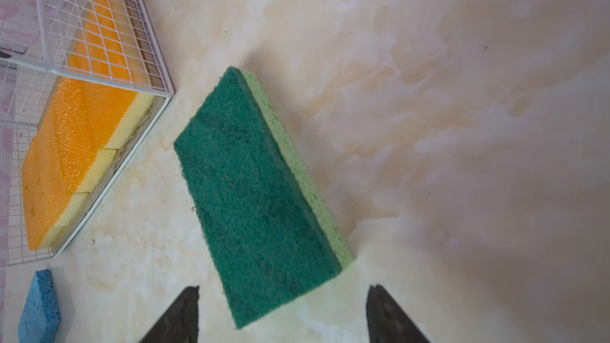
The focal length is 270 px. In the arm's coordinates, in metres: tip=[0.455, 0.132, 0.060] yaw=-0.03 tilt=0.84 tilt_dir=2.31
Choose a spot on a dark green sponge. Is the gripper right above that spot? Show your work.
Dark green sponge: at (255, 196)
Going straight down, the gripper lands at: (318, 278)
Error right in the image: about -0.035 m
Error up in the image: about 0.031 m
Image right, in the arm's axes = (cos(yaw), sin(yaw)) = (cos(-0.03), sin(-0.03)) = (1.000, -0.030)
Image up, in the arm's axes = (-sin(yaw), cos(yaw)) = (0.030, 1.000)
Move = error right * image right + error up * image up = -0.035 * (1.000, -0.030) + 0.031 * (0.030, 1.000) = (-0.034, 0.032) m
Target = tip + move = (0.455, 0.132) + (-0.034, 0.032) = (0.421, 0.164) m
Distance to move = sqrt((-0.034)^2 + 0.032^2) = 0.047 m
Lined up (within 0.02 m)? 0.047 >= 0.02, so no
